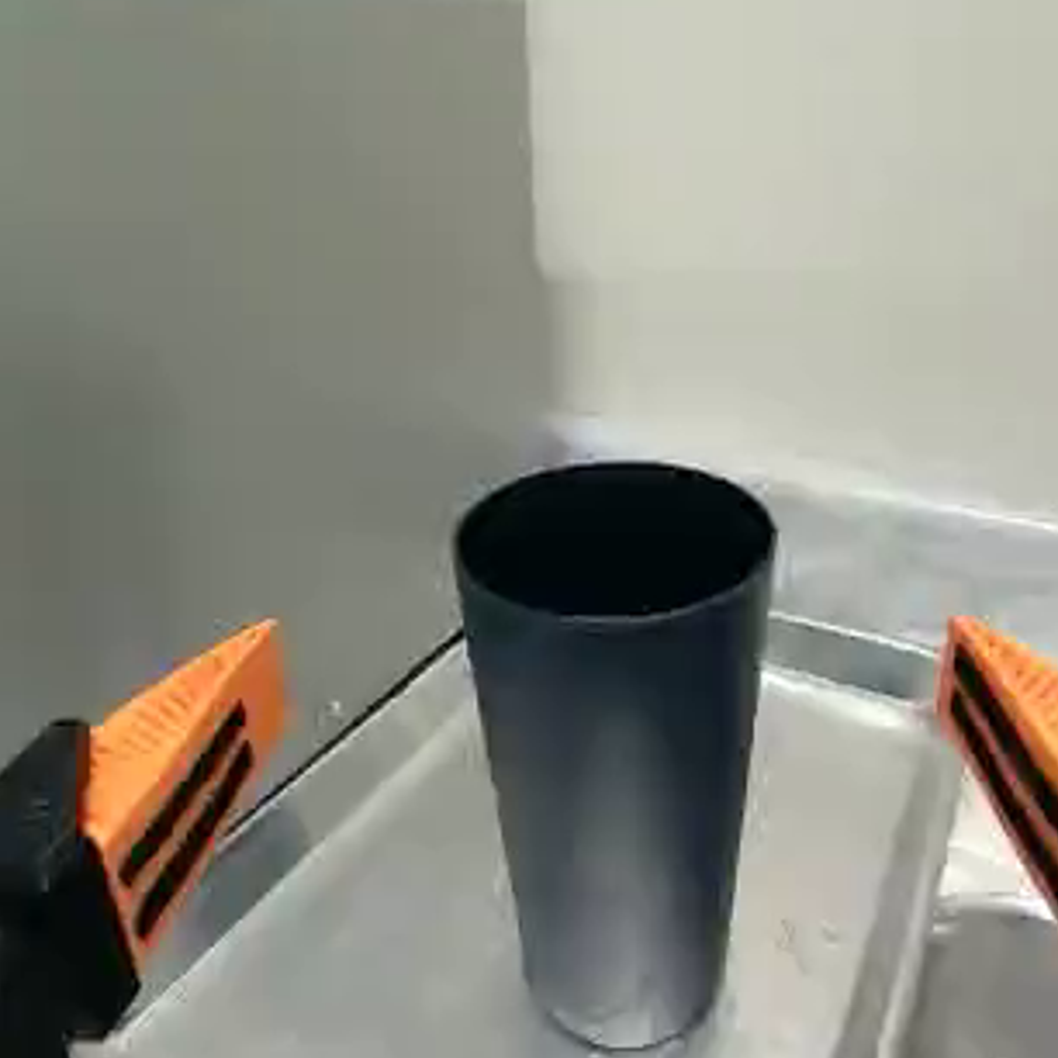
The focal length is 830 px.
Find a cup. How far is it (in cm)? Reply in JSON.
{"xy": [624, 800], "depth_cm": 20.4}
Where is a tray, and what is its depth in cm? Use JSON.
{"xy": [337, 1011], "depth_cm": 27.4}
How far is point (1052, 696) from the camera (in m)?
0.142
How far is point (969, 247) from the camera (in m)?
0.378
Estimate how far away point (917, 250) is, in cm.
38.8
